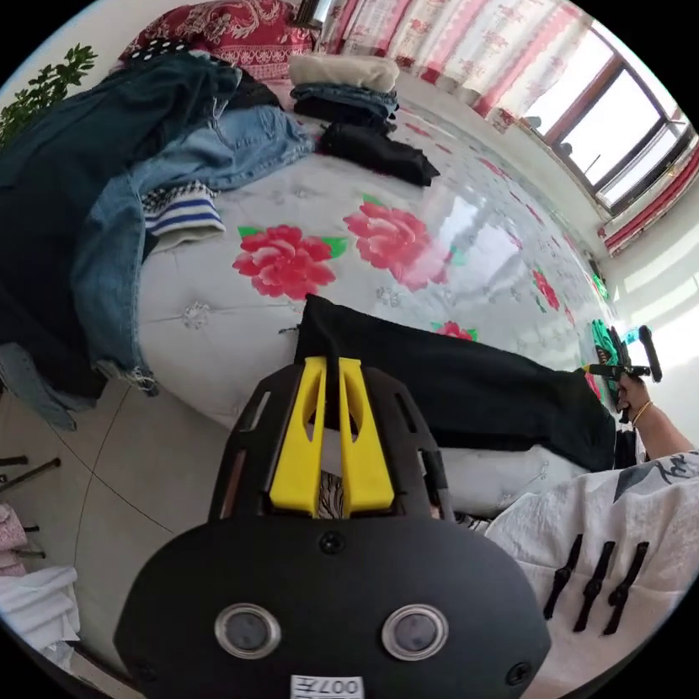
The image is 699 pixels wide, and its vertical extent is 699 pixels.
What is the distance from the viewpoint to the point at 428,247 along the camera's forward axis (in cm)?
41.8

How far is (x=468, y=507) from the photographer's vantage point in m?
0.275

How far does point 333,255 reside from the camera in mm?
333

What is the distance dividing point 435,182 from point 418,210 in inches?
10.07

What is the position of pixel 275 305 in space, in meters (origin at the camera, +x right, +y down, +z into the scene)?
(-0.087, -0.053, 0.269)

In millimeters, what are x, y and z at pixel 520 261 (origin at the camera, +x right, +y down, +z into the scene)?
(522, -270, 586)

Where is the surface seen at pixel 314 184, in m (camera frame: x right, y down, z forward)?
(-0.065, -0.325, 0.397)

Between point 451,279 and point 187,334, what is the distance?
1.383ft

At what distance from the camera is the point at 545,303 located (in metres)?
0.550

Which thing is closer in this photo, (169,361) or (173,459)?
(169,361)

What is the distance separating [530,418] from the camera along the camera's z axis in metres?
0.337

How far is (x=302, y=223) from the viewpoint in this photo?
0.341 meters

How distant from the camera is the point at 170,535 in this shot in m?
0.665

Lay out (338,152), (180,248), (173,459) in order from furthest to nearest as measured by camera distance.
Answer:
(173,459)
(338,152)
(180,248)

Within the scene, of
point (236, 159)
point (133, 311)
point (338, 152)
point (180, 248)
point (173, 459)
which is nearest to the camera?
point (133, 311)

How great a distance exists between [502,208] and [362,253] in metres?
0.832

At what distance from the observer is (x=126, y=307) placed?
199 millimetres

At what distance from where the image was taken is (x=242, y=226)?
305 mm

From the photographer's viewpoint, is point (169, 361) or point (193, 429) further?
point (193, 429)

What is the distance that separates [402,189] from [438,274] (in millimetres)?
275

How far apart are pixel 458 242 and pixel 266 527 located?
574 mm

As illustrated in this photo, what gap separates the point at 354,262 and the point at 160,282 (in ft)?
0.880

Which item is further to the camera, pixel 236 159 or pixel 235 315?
pixel 236 159
